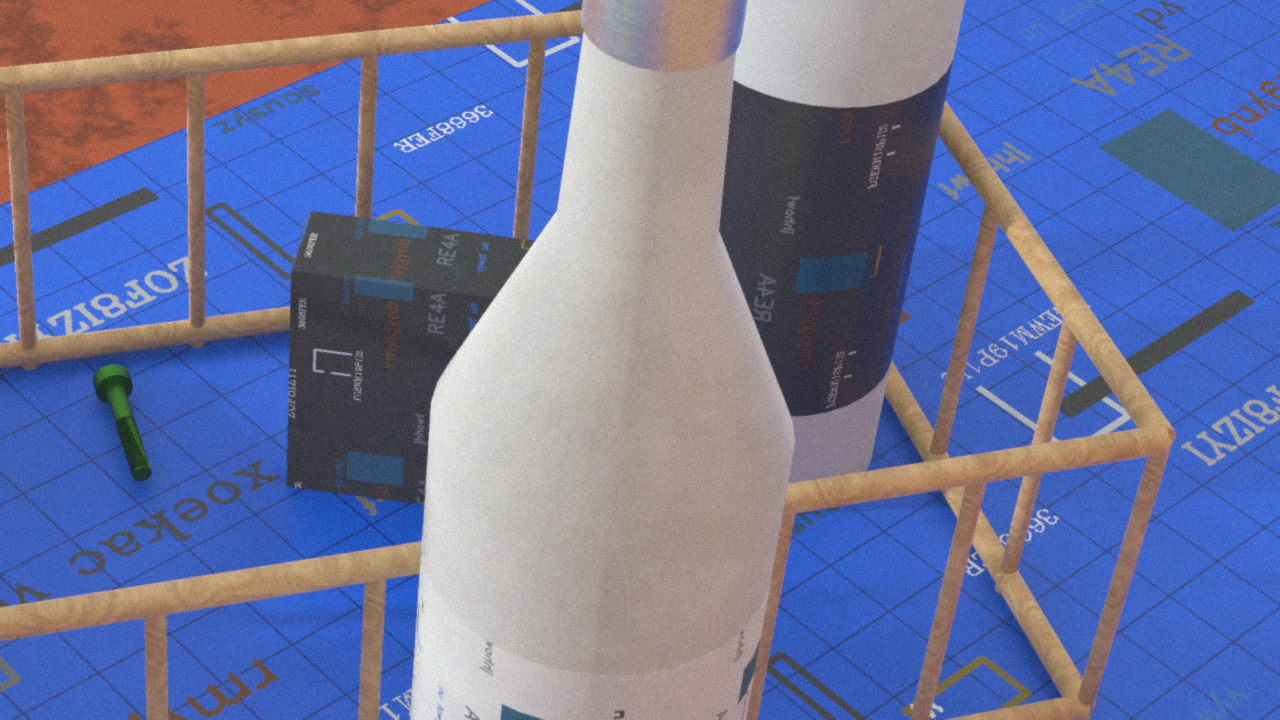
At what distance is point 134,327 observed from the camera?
851mm

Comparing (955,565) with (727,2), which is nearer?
(727,2)

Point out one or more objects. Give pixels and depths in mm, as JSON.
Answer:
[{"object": "bolt", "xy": [116, 395], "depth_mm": 826}]

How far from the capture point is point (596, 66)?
0.50 meters

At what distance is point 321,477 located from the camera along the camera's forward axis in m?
0.81

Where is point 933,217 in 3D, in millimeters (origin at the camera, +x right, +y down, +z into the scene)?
(102, -49, 951)

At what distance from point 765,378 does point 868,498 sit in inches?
5.16

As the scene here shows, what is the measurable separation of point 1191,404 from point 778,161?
0.697 ft

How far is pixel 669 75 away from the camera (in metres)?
0.50

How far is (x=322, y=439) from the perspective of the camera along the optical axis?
801mm

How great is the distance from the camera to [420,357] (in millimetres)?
778

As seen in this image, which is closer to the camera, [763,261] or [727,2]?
[727,2]

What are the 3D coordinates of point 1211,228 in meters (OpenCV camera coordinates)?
(0.201, -0.046, 0.962)

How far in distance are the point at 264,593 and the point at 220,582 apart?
0.035 feet

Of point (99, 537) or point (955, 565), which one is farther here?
point (99, 537)

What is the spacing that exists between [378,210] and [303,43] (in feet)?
0.43

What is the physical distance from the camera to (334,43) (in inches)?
31.58

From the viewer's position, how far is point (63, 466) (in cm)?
81.2
